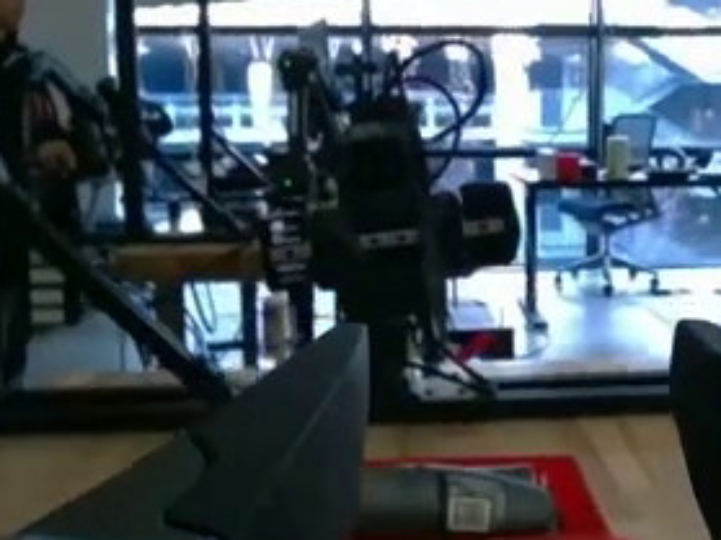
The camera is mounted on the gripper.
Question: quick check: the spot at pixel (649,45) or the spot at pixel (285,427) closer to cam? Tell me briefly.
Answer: The spot at pixel (285,427), by the look of it.

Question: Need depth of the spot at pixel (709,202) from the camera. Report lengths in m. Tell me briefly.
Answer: Close to 4.30m.

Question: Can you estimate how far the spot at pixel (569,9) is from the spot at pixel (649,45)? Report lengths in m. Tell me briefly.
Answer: ~0.47m

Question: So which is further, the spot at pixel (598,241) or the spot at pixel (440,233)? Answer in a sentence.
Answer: The spot at pixel (598,241) is further.

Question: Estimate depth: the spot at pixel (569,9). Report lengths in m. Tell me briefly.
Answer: About 4.26m.

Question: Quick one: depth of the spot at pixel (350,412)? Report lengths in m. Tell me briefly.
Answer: Somewhere near 0.09m.

